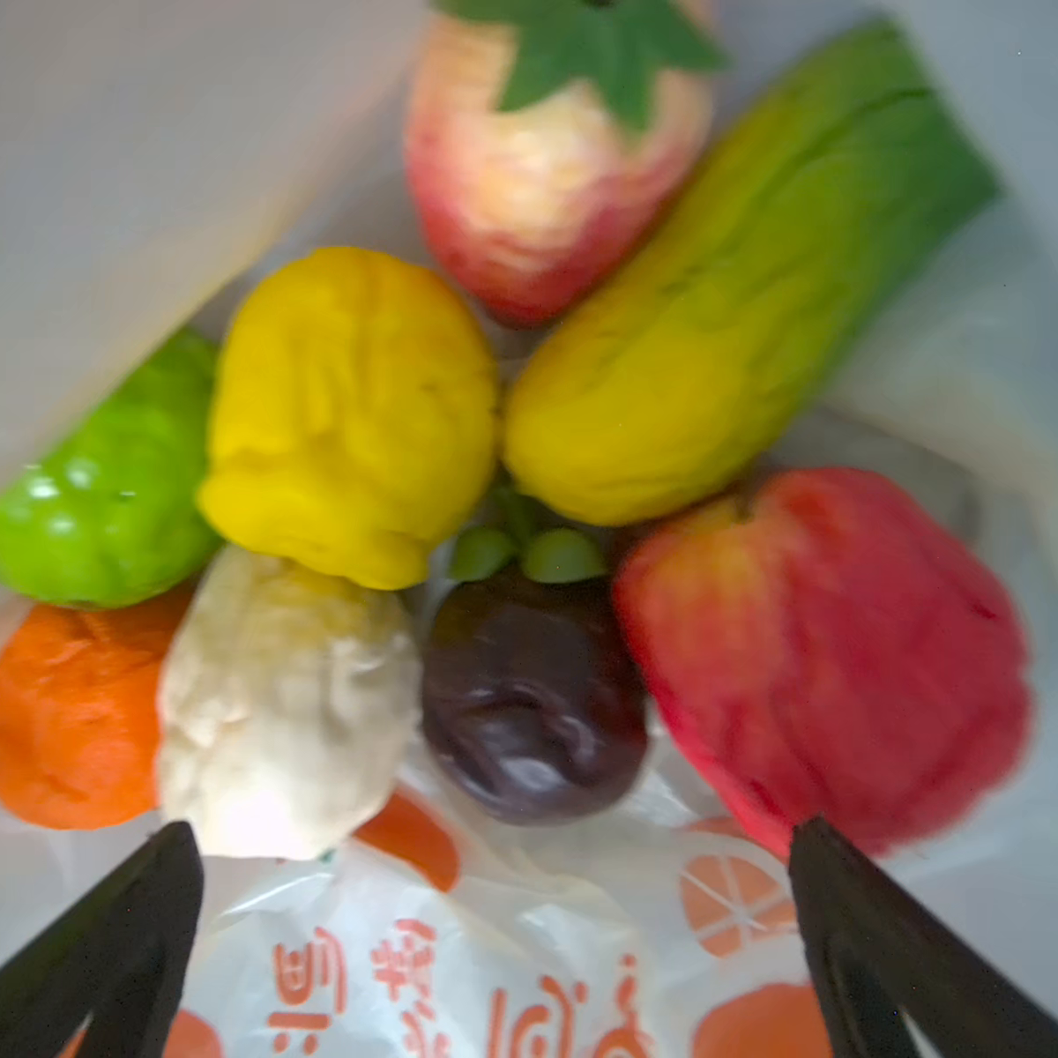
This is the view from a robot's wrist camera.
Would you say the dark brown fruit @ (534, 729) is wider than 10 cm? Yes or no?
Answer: No.
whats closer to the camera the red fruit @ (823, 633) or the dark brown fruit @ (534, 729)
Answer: The red fruit.
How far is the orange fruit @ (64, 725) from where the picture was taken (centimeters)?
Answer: 15.5 cm.
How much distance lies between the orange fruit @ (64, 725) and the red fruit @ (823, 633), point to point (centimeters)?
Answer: 18.0 cm.
